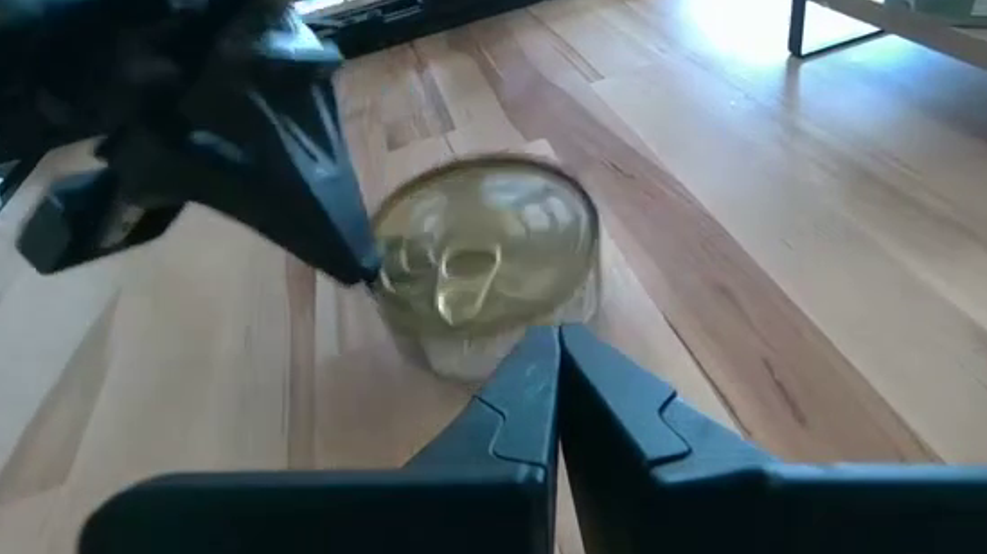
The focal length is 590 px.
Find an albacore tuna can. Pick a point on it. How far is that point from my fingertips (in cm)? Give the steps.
Where the fingertips would meet: at (565, 348), depth ~ 10.9 cm
Albacore tuna can: at (486, 229), depth ~ 20.1 cm
Forward = object depth - fingertip depth = 20.1 - 10.9 = 9.2 cm
Right of the fingertips ~ -1.8 cm
Down from the fingertips ~ -2.5 cm
Distance = sqrt(forward**2 + right**2 + down**2) = sqrt(9.2**2 + (-1.8)**2 + (-2.5)**2) = 9.7 cm
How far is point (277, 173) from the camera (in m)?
0.18
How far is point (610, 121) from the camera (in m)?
0.33
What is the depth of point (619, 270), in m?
0.24
